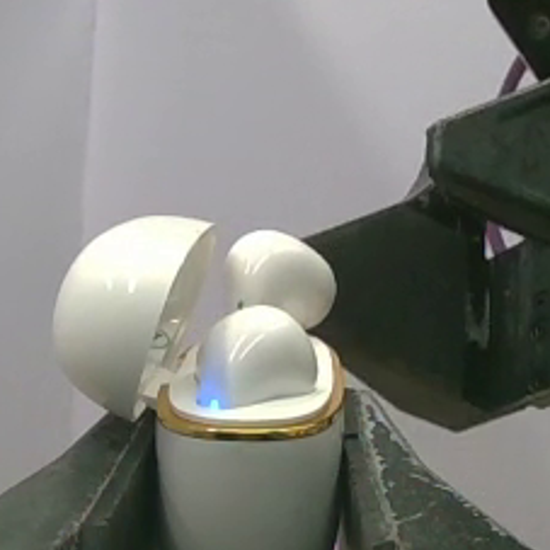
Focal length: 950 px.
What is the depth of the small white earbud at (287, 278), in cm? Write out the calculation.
Physical size ≈ 1.8 cm
Edges: (225, 260), (334, 292)
Apparent size = sqrt((334 - 225)^2 + (292 - 260)^2) = 114 px
Distance = focal length * physical size / apparent size = 950 * 1.8 / 114 = 15.0 cm
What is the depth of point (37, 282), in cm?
97.6
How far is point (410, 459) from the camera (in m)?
0.113
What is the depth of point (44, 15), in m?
0.986
